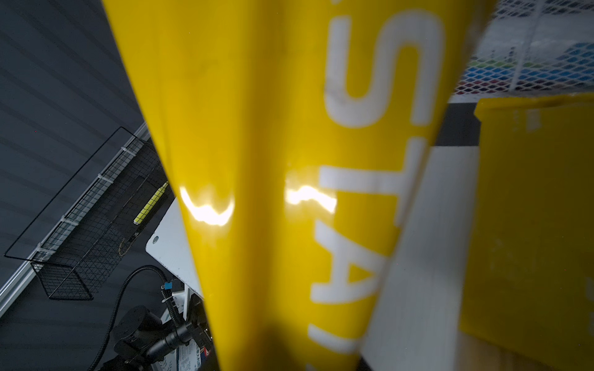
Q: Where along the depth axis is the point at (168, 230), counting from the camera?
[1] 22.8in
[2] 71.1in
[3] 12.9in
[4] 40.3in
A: 3
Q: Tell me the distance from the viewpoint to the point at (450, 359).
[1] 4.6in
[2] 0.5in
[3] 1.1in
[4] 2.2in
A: 1
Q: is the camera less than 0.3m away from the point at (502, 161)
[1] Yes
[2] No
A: 1
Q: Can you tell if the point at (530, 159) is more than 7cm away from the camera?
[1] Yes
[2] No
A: 1
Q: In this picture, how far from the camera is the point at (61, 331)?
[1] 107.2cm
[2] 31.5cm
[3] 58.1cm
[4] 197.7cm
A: 3
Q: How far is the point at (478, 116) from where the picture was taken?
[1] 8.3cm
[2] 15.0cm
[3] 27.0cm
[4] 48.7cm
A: 2
